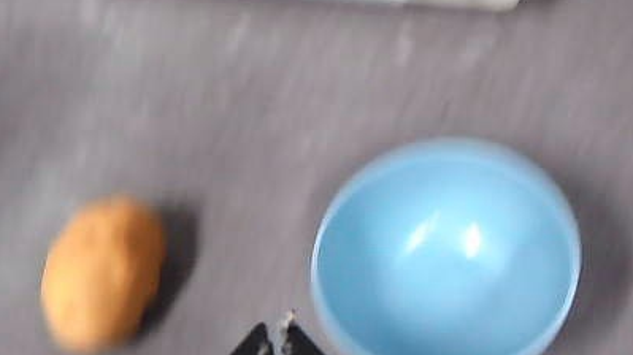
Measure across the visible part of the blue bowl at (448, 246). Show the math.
Real size ≈ 12.3 cm
Edge pixels: (311, 266), (579, 266)
Apparent size = 579 - 311 = 268 px
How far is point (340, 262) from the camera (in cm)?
36.8
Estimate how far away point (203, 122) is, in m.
0.49
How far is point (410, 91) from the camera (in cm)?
43.7
